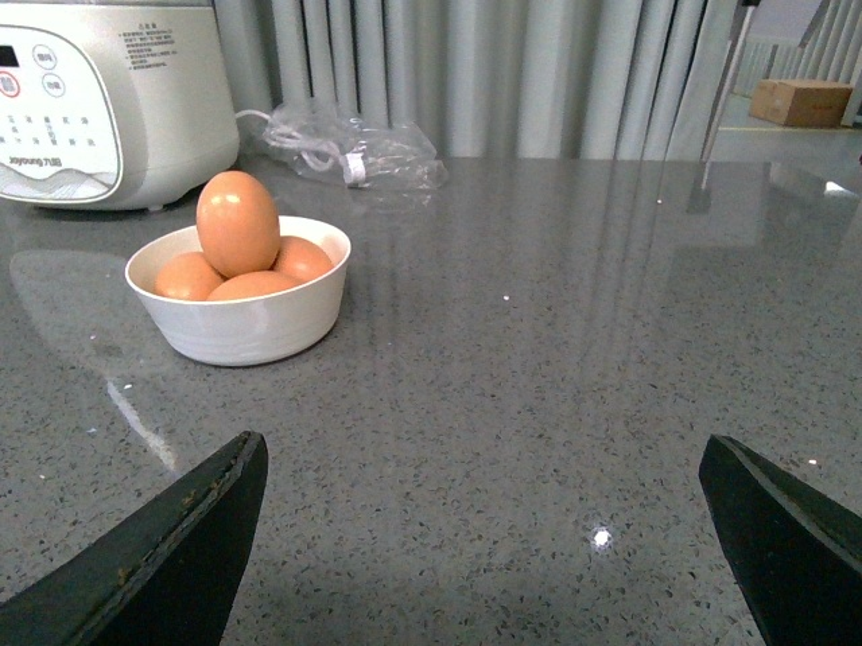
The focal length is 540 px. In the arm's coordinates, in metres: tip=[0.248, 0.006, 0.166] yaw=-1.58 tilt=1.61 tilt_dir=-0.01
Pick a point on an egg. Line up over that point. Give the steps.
Egg: at (237, 214)
Going straight down, the gripper lands: below the picture
Offset right in the picture ≈ -0.109 m
Offset up in the picture ≈ 0.195 m
Picture right, in the arm's axes = (cos(yaw), sin(yaw)) = (cos(-1.58), sin(-1.58)) = (-0.009, -1.000)
Picture up, in the arm's axes = (-sin(yaw), cos(yaw)) = (1.000, -0.009)
Move = offset right · picture right + offset up · picture up = -0.109 · (-0.009, -1.000) + 0.195 · (1.000, -0.009) = (0.196, 0.107) m
New position = tip + move = (0.248, 0.006) + (0.196, 0.107) = (0.444, 0.113) m
Length of the move = √(0.196² + 0.107²) = 0.223 m
Lined up before moving (within 0.02 m)? 0.223 ≥ 0.02, so no
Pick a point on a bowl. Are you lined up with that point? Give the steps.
Bowl: at (256, 330)
Going straight down, the gripper lands: below the picture
Offset right in the picture ≈ -0.095 m
Offset up in the picture ≈ 0.154 m
Picture right, in the arm's axes = (cos(yaw), sin(yaw)) = (cos(-1.58), sin(-1.58)) = (-0.009, -1.000)
Picture up, in the arm's axes = (-sin(yaw), cos(yaw)) = (1.000, -0.009)
Move = offset right · picture right + offset up · picture up = -0.095 · (-0.009, -1.000) + 0.154 · (1.000, -0.009) = (0.155, 0.094) m
New position = tip + move = (0.248, 0.006) + (0.155, 0.094) = (0.403, 0.100) m
Length of the move = √(0.155² + 0.094²) = 0.181 m
Lined up (within 0.02 m)? 0.181 ≥ 0.02, so no
